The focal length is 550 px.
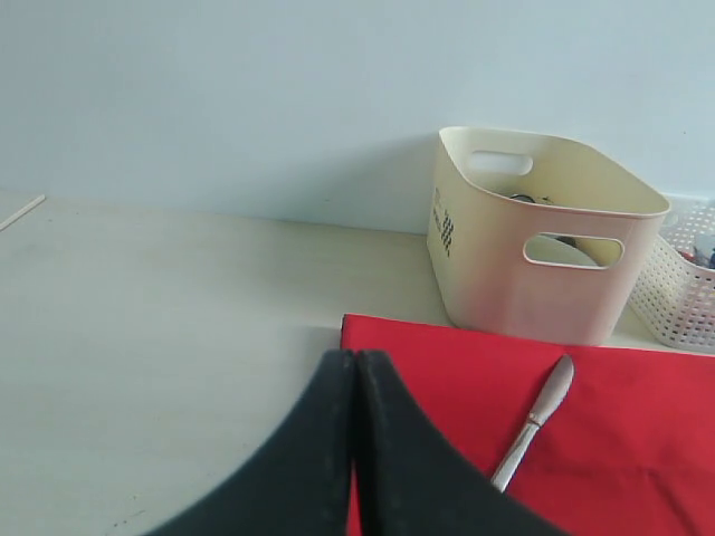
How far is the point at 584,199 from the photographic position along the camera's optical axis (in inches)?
23.54

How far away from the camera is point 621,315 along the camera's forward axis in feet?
1.887

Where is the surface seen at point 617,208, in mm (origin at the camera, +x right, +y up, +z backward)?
(254, 34, -538)

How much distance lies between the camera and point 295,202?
0.686 metres

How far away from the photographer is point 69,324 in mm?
465

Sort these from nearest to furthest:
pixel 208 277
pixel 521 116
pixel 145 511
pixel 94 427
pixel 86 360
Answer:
pixel 145 511 < pixel 94 427 < pixel 86 360 < pixel 208 277 < pixel 521 116

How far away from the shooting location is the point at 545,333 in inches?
19.30

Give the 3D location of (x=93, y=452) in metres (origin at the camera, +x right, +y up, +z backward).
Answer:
(-0.167, -0.134, -0.354)

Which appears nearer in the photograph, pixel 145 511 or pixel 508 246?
pixel 145 511

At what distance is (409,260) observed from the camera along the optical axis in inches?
24.99

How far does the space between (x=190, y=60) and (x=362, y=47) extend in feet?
0.629

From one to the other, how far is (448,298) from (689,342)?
0.228 meters

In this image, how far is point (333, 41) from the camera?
0.602m

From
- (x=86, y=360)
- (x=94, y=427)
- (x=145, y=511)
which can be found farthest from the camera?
(x=86, y=360)

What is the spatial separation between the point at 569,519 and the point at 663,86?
0.495 m

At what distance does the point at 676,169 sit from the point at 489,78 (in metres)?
0.257

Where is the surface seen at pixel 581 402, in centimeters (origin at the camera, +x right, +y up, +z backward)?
(17.2, -12.1, -42.3)

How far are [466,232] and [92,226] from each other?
422mm

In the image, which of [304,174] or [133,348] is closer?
[133,348]

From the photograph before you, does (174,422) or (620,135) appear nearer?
(174,422)

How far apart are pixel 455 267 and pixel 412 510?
0.463m

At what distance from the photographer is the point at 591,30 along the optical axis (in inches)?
23.36

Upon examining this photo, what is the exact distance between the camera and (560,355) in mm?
470
